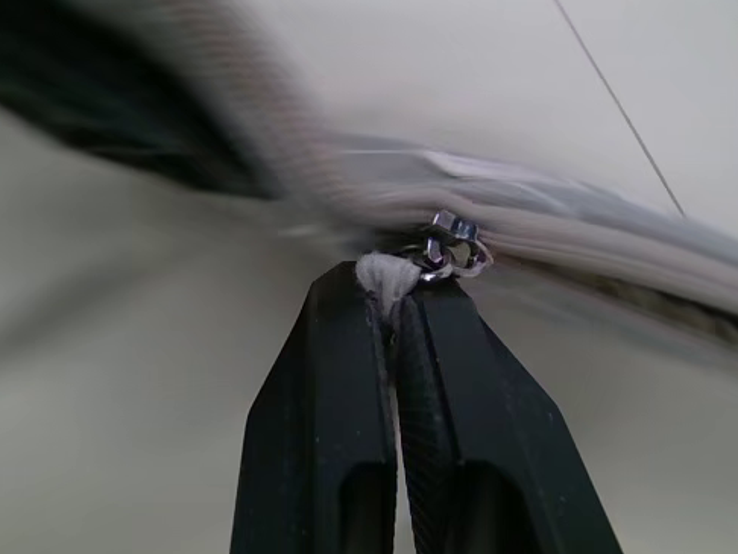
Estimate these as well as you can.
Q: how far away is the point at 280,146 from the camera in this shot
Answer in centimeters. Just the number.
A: 8.0
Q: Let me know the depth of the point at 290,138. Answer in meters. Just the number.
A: 0.080
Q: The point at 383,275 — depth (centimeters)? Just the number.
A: 8.1
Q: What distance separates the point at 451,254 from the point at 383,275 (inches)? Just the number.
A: 0.5
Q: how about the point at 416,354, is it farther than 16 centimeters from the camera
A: No.
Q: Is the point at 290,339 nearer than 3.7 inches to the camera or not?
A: Yes.
